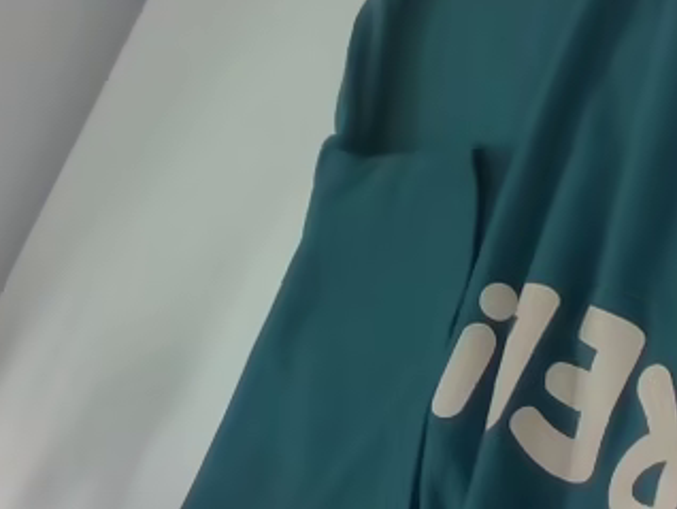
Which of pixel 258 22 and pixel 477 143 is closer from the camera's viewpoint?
pixel 477 143

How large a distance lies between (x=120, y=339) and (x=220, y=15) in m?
0.218

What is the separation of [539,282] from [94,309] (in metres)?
0.409

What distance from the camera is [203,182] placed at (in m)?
0.724

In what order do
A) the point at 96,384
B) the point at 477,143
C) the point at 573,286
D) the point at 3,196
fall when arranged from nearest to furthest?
the point at 573,286, the point at 477,143, the point at 96,384, the point at 3,196

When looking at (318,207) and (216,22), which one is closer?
(318,207)

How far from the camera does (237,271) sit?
646mm

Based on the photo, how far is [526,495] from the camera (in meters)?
0.394

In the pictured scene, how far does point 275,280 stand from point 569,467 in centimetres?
24.7

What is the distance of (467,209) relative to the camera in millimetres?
480

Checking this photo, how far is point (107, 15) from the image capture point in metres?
1.016

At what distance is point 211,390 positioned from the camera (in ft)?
2.024

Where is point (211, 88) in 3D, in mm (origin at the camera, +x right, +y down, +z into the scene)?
(-75, -99, 768)

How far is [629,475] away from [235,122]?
1.322 ft

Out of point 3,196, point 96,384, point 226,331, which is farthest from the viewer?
point 3,196

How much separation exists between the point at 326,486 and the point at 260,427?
2.37 inches

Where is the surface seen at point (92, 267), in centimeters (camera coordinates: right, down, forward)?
(-15.2, 0.8, 80.4)

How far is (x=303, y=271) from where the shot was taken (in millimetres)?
544

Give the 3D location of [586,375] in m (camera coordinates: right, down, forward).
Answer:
(0.077, 0.038, 0.399)

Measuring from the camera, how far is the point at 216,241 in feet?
2.224

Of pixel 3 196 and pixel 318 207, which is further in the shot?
pixel 3 196

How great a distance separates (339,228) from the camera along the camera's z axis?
53.5 cm

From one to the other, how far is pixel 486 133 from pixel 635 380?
0.476ft
